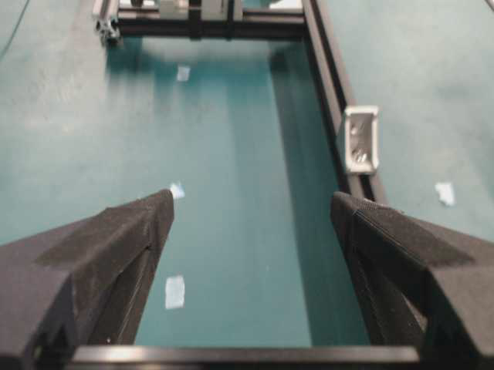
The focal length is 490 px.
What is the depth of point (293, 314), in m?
0.267
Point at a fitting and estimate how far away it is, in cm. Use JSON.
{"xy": [362, 139], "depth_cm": 29.5}
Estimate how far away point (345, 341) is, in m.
0.258
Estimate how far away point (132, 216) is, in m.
0.134
